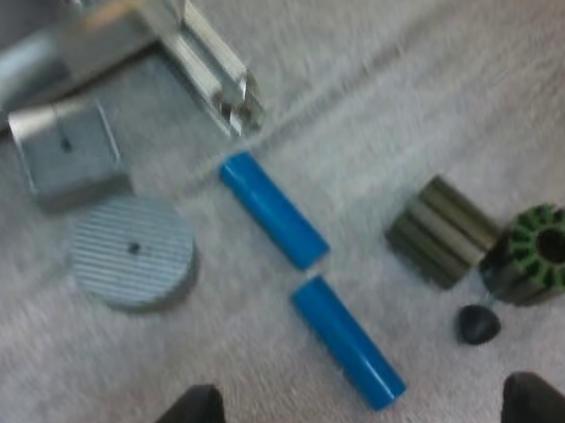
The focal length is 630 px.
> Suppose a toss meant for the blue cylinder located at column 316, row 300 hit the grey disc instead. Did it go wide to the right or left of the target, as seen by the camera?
left
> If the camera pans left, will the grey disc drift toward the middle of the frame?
yes
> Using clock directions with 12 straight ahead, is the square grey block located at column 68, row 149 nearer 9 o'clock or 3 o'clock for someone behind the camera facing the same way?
9 o'clock
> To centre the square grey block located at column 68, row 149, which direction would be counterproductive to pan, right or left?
right
